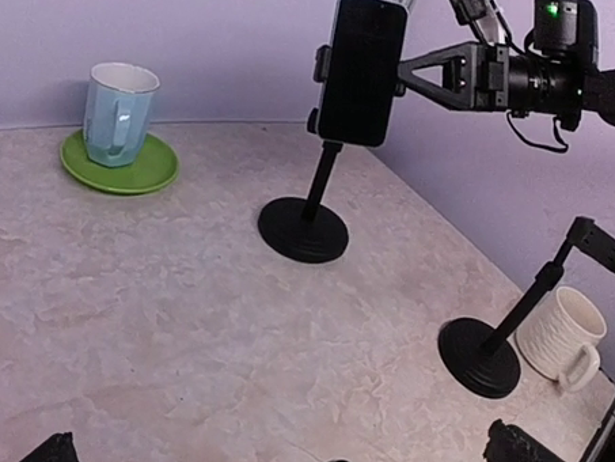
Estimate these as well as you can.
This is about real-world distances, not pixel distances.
The direct distance between point [60, 390] and point [322, 415] works out to 0.217 meters.
The range from the camera to point [322, 415] is 0.394 meters.
The camera depth at point [151, 14] is 0.588 meters.
The z-distance from the camera to point [60, 390] is 0.314 meters.
Along the camera's viewing axis, point [201, 122] is 0.734 meters out.
